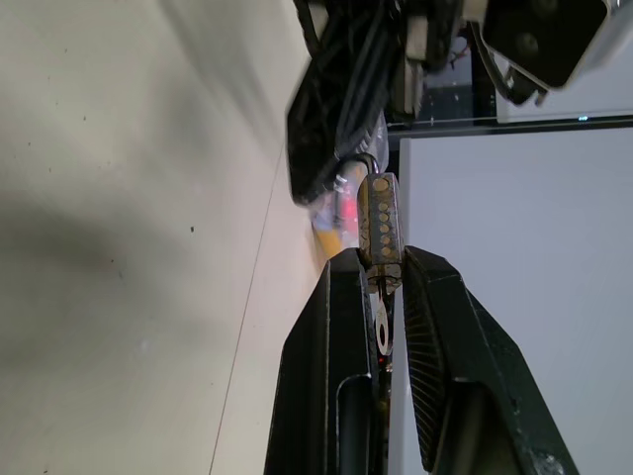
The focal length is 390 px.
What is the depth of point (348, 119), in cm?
11.3
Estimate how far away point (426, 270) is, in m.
0.08
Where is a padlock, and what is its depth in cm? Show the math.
Location: (379, 223)
Edge pixels: (359, 238), (401, 236)
Size in the image = √((401 - 359)² + (238 - 236)²) = 42 px
True size ≈ 1.1 cm
Distance from the camera = focal length × true size / size in the image = 390 × 1.1 / 42 = 10.2 cm
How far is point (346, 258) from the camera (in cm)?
9.1
